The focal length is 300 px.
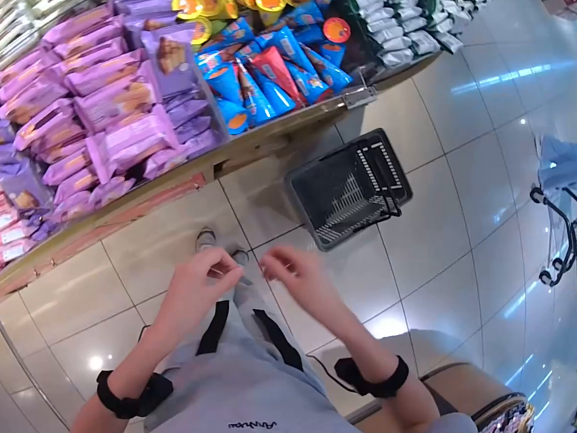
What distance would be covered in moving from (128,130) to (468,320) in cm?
225.0

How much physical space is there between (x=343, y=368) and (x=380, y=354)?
0.083m

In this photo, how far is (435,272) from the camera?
1632 mm

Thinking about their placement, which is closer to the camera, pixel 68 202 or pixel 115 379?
pixel 115 379

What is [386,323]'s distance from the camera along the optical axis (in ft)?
5.256

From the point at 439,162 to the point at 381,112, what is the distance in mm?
469

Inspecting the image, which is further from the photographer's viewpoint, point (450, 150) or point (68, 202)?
point (450, 150)

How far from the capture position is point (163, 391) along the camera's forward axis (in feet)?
1.044

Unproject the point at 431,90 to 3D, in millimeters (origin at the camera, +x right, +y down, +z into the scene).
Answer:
(929, -812, 1656)

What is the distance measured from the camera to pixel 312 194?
56.77 inches

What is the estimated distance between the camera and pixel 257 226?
133.3cm

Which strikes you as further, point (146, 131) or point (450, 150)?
point (450, 150)

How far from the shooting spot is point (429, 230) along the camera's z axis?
159.2cm

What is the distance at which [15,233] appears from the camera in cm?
36.5

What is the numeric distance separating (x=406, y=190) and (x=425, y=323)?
904 millimetres

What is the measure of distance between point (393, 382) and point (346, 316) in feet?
0.354

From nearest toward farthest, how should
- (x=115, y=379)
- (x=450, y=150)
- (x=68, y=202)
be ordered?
(x=115, y=379), (x=68, y=202), (x=450, y=150)

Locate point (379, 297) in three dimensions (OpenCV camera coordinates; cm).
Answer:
(51.0, 43.1, 157.7)

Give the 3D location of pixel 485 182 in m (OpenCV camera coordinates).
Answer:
(1.421, -0.273, 1.824)

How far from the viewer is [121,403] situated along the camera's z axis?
26.4 centimetres

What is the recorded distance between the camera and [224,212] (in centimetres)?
131.1

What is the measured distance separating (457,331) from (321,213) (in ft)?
4.396

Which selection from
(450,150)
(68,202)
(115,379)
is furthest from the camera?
(450,150)
